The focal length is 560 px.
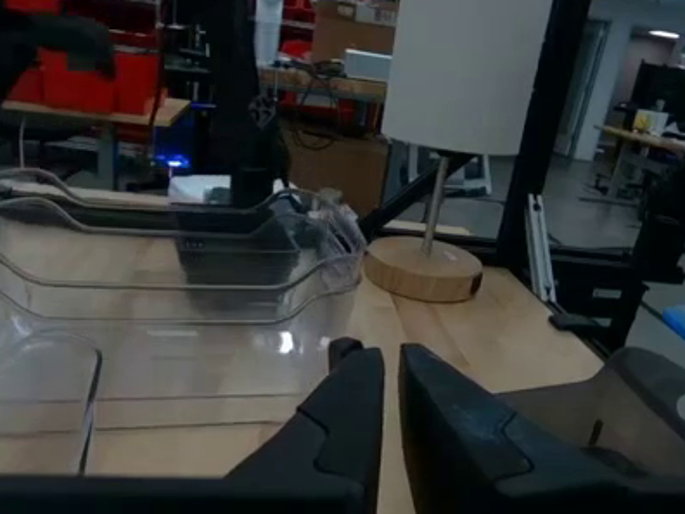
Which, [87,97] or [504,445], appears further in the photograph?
[87,97]

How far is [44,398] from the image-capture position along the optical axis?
14.18 inches

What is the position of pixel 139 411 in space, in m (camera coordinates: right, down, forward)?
(-0.136, 0.103, 0.372)

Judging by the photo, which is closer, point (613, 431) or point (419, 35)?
point (613, 431)

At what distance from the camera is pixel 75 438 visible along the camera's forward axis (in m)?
0.347

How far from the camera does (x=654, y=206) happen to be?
768 millimetres

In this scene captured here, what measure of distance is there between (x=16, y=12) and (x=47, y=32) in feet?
0.067

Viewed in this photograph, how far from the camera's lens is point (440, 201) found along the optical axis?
2.247 feet

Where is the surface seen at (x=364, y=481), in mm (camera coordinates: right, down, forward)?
(2, 24, 58)

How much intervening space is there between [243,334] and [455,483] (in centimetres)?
31.0

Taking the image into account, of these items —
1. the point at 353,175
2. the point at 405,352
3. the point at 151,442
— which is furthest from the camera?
the point at 353,175

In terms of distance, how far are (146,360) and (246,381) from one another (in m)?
0.069

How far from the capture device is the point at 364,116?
2.702m

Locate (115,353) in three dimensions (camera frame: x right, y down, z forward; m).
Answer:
(-0.146, 0.062, 0.357)

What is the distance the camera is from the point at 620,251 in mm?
838

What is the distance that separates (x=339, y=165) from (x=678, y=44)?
11.213 ft

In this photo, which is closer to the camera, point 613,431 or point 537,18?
point 613,431

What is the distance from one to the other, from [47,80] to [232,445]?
2206 millimetres

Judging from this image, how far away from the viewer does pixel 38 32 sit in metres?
0.322

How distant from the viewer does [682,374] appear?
0.371 m

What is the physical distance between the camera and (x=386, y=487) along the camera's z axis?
33.7 centimetres

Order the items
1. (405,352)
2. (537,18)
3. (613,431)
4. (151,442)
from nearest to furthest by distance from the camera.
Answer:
(405,352) → (151,442) → (613,431) → (537,18)

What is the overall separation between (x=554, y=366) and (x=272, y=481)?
1.725 ft
